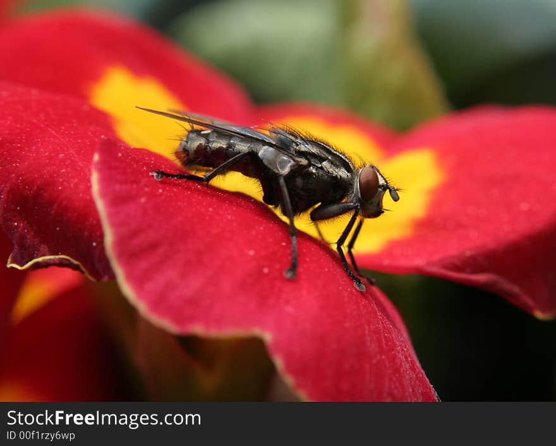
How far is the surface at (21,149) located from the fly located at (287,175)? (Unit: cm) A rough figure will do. 1 cm
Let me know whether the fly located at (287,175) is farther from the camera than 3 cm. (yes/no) Yes
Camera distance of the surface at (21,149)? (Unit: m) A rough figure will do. 0.05 m
